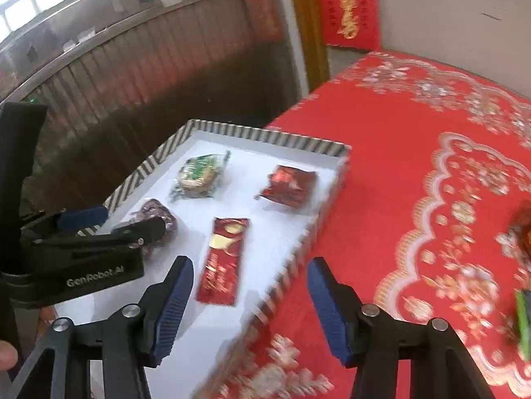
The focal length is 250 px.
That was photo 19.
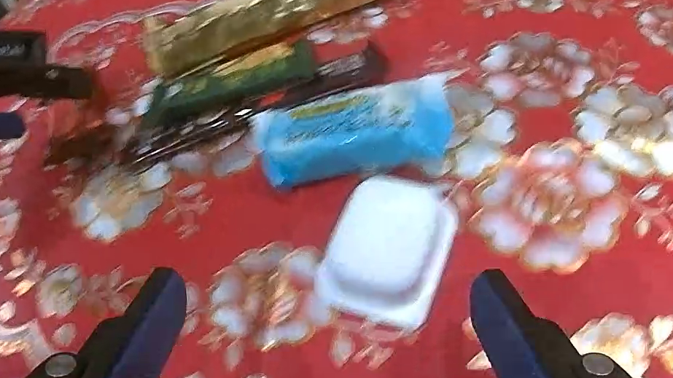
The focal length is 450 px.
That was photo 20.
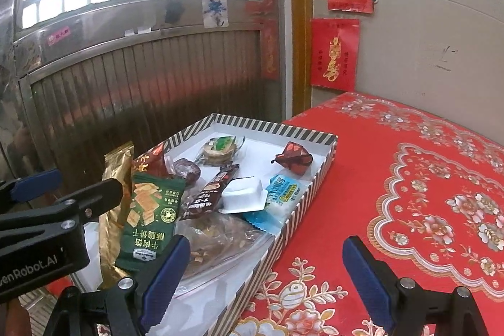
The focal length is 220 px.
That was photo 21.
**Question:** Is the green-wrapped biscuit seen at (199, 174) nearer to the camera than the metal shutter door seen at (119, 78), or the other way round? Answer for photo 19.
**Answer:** green-wrapped biscuit

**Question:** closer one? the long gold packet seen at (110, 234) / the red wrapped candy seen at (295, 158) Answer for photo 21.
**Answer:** long gold packet

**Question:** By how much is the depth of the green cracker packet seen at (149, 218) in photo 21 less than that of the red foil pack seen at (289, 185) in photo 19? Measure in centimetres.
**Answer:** 3.3

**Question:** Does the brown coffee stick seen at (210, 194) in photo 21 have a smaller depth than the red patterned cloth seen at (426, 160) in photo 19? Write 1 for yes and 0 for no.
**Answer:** 1

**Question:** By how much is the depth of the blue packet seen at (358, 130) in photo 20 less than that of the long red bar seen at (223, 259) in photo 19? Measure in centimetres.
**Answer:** 3.5

